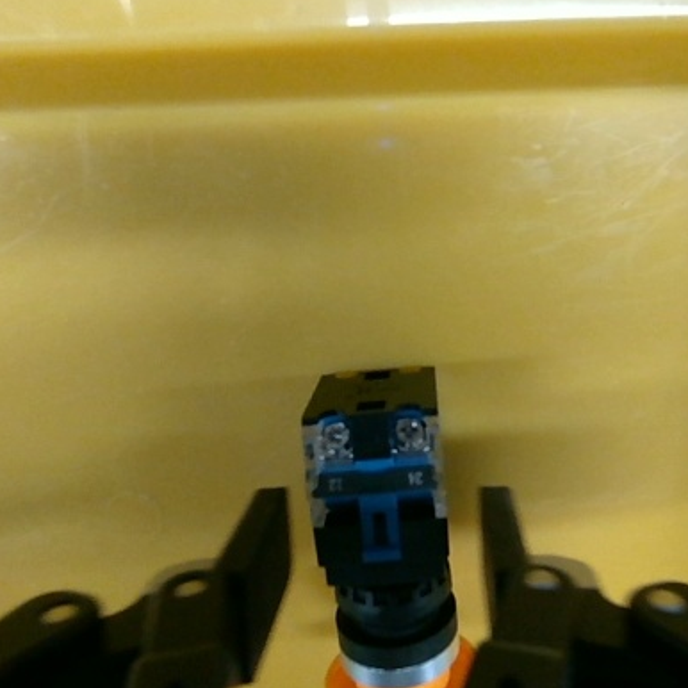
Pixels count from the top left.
**Question:** Please state the horizontal and vertical adjustment that aligns the gripper's axis with the yellow tray at (656, 196). Answer in a sentence.
**Answer:** To point right at the yellow tray at (656, 196), I need to shift 3 in right and 3 in up.

